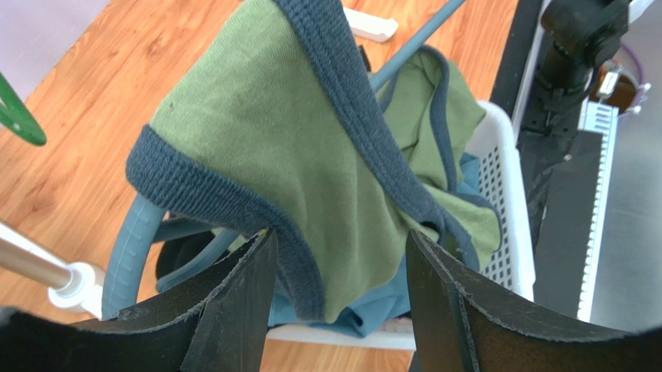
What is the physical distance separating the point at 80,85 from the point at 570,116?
0.757m

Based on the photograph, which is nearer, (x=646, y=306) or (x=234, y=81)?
(x=234, y=81)

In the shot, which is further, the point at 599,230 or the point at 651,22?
the point at 651,22

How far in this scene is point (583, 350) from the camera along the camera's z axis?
0.042m

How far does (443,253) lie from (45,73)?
804mm

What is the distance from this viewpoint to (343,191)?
0.512 ft

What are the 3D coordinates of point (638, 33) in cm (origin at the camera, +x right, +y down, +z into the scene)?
(46.4, -23.1, 58.6)

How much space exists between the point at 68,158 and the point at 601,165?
0.750 m

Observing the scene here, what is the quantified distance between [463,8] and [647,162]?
359 millimetres

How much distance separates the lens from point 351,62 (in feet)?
0.408

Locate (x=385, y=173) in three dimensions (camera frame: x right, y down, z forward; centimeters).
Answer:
(2.3, -0.5, 16.3)

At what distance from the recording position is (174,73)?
0.661 meters

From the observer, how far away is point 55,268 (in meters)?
0.459

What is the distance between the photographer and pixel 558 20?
45.6cm

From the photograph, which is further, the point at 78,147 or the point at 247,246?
the point at 78,147

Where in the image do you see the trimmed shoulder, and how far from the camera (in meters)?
(304, 149), 0.136 meters

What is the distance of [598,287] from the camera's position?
1.439 ft

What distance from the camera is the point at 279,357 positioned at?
17.76 inches
